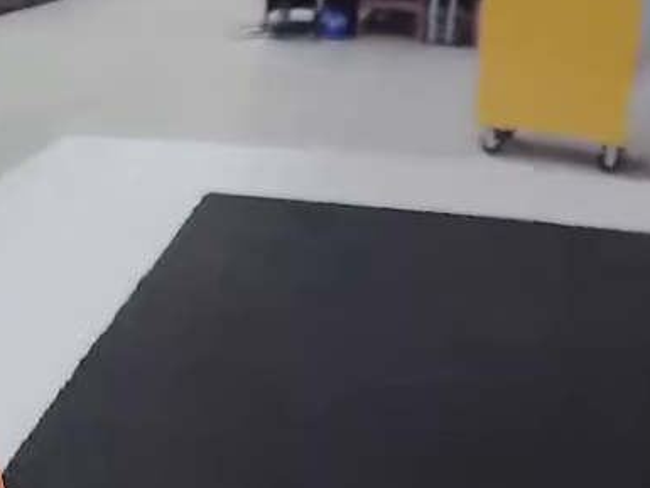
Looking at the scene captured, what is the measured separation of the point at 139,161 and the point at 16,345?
477mm

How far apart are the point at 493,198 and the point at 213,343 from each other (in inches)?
17.88

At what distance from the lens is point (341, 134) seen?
13.298 ft

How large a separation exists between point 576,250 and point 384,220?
0.17 meters

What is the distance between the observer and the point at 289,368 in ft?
1.89

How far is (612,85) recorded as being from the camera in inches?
147.32

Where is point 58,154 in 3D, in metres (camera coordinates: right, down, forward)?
(-0.318, -0.108, 1.065)

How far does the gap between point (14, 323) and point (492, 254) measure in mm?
395

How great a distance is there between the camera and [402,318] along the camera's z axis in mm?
656

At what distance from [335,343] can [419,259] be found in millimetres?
171

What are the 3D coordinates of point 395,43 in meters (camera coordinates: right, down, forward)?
(0.504, -1.455, 6.600)

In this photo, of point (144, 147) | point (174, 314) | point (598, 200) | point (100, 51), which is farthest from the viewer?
point (100, 51)

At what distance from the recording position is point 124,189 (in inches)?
36.56

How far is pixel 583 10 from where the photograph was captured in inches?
143.52

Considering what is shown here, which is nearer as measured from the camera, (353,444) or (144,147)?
(353,444)

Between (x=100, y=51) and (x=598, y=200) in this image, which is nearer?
(x=598, y=200)

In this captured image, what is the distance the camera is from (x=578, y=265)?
2.517 ft

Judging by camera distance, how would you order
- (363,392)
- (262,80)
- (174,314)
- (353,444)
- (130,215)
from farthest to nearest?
(262,80)
(130,215)
(174,314)
(363,392)
(353,444)

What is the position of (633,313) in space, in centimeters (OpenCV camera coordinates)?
(23.7, 5.2, 68.5)

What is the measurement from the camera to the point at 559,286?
72.0 cm

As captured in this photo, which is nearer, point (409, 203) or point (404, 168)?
point (409, 203)

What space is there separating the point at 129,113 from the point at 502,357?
3.79 meters

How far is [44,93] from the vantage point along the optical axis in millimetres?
4568
